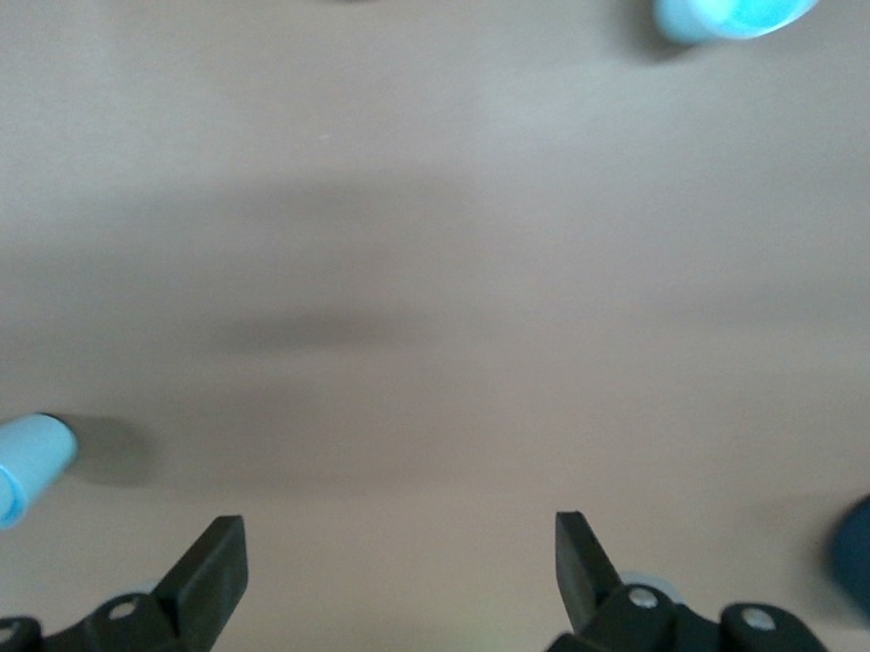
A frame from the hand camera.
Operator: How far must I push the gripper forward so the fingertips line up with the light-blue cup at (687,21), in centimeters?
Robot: approx. 19.7 centimeters
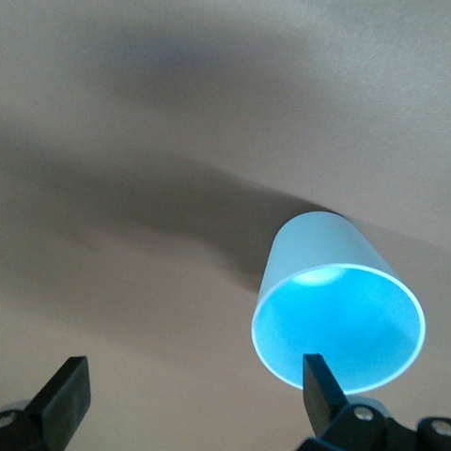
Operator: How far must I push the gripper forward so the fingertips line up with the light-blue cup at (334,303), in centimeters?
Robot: approx. 6.6 centimeters
